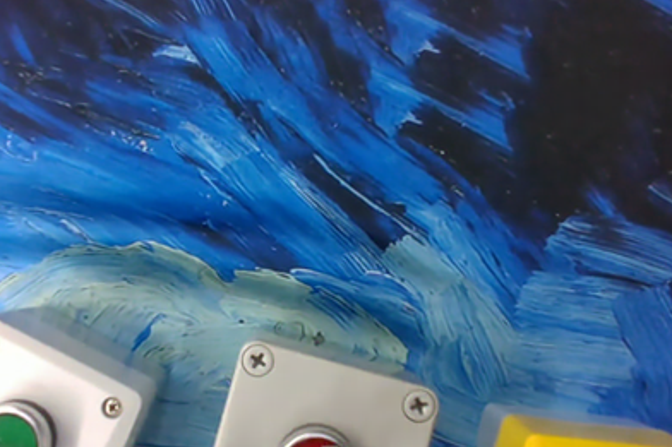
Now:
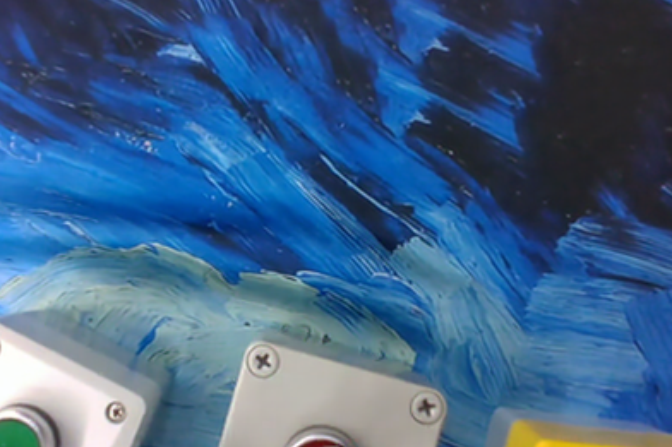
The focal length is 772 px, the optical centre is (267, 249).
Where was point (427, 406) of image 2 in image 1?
[419, 404]
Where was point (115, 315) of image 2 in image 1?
[111, 312]
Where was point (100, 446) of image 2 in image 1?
[96, 441]
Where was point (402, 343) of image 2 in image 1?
[394, 339]
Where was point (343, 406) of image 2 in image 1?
[337, 400]
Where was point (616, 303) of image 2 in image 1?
[604, 301]
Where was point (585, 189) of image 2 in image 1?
[574, 188]
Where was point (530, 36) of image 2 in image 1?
[520, 39]
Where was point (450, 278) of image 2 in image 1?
[441, 275]
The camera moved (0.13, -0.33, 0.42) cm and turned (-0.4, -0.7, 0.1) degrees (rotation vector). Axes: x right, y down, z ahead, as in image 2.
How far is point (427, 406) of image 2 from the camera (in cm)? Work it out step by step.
In image 1: (419, 404)
Lens distortion: small
Corrected for the turn = (419, 404) rotated by (0.4, 0.7, -0.1) degrees = (429, 399)
Parallax in y = 399 - 406 = -7 px, too small to triangulate
Depth ≈ 26.6 cm
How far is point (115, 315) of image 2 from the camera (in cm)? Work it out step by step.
In image 1: (111, 312)
Lens distortion: small
Corrected for the turn = (111, 312) rotated by (0.4, 0.7, -0.1) degrees = (121, 307)
Parallax in y = 307 - 315 = -8 px, too small to triangulate
Depth ≈ 35.0 cm
